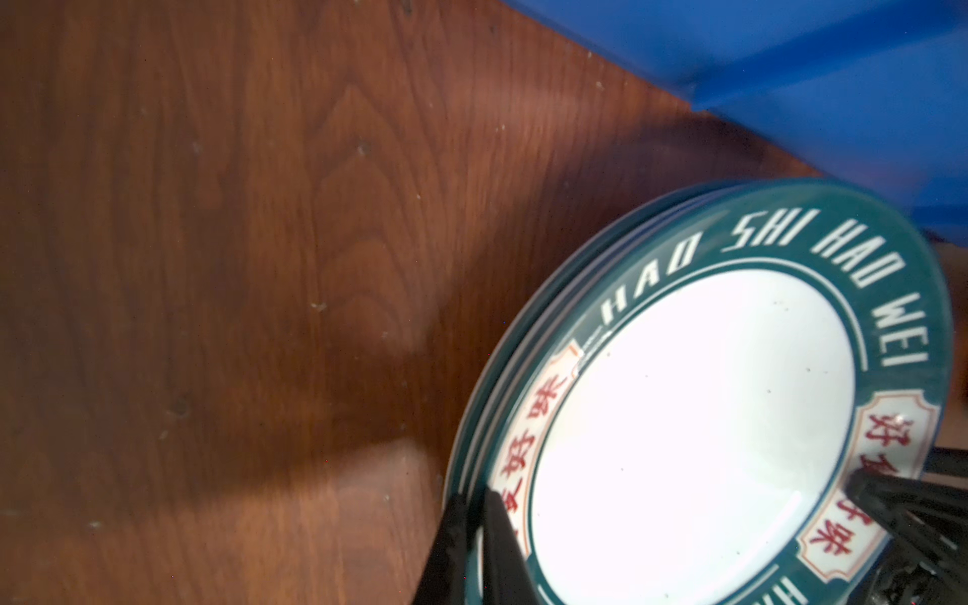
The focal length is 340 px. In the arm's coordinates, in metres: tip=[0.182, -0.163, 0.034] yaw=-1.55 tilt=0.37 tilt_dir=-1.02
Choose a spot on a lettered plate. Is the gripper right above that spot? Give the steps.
Lettered plate: at (741, 368)
Spot straight below the gripper: (448, 449)
Offset right in the image ≈ 0.110 m
Offset up in the image ≈ 0.021 m
Image right, in the arm's axes = (cos(yaw), sin(yaw)) = (cos(-1.55), sin(-1.55)) = (0.021, -1.000)
Image up, in the arm's axes = (-sin(yaw), cos(yaw)) = (1.000, 0.021)
Move = offset right × image right + offset up × image up = 0.110 × (0.021, -1.000) + 0.021 × (1.000, 0.021) = (0.023, -0.110) m
New position = tip + move = (0.182, -0.163) + (0.023, -0.110) = (0.205, -0.273) m
Length of the move = √(0.023² + (-0.110)²) = 0.112 m
Lined up (within 0.02 m)? 0.112 ≥ 0.02, so no
